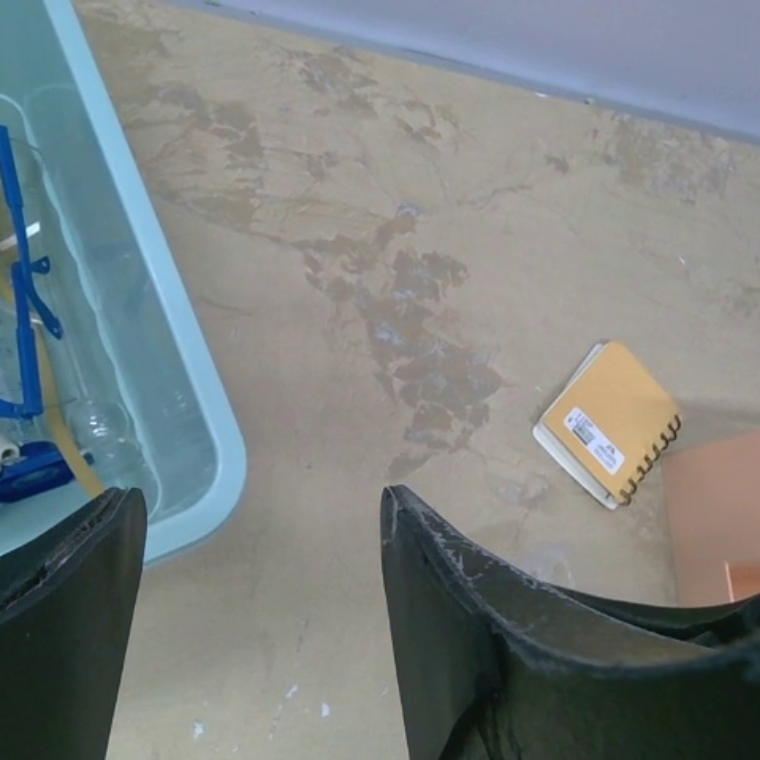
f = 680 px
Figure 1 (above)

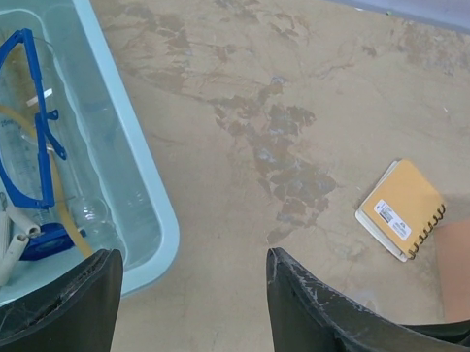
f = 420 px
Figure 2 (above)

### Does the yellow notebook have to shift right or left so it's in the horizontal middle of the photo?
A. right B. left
B.

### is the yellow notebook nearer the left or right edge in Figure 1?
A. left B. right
B.

